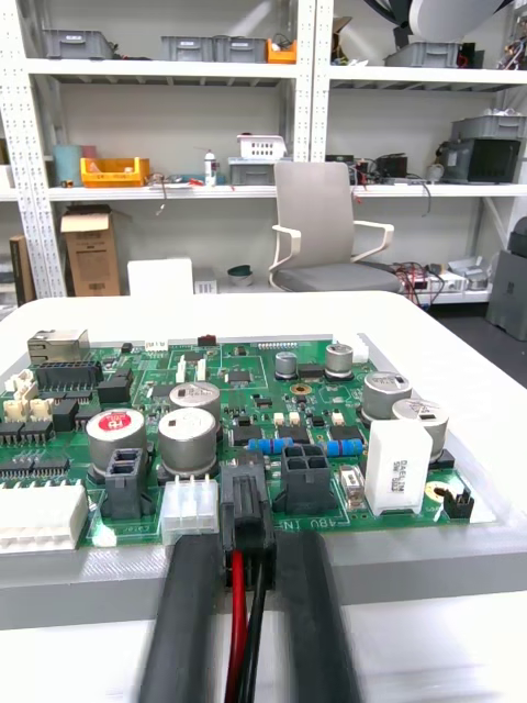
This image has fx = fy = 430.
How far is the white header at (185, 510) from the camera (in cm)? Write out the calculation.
True size ≈ 1.5 cm
Edge pixels: (160, 511), (217, 509)
Apparent size = √((217 - 160)² + (511 - 509)²) = 57 px
Distance from the camera = focal length × true size / apparent size = 430 × 1.5 / 57 = 11.3 cm
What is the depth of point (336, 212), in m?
2.13
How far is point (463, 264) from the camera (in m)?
2.92
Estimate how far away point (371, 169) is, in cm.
274.1
